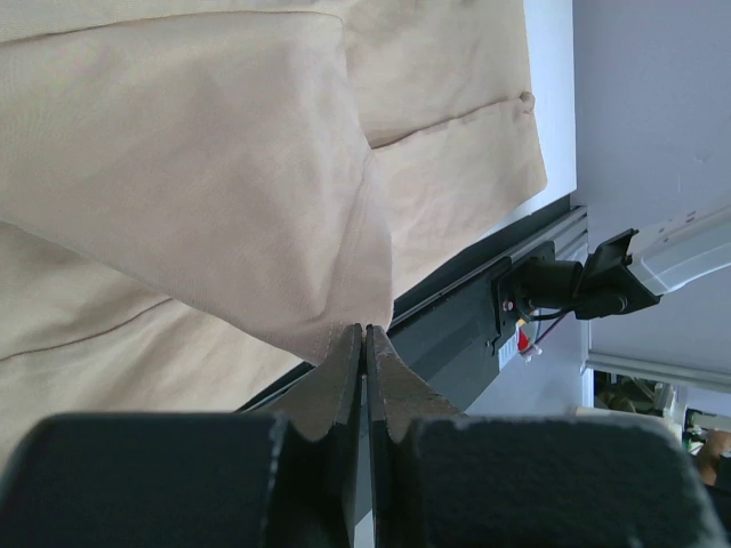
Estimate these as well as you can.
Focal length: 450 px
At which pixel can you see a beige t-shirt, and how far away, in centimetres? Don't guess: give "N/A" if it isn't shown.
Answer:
(194, 160), 21cm
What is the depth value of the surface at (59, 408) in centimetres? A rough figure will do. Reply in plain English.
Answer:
In camera coordinates, the surface at (59, 408) has a depth of 18cm.
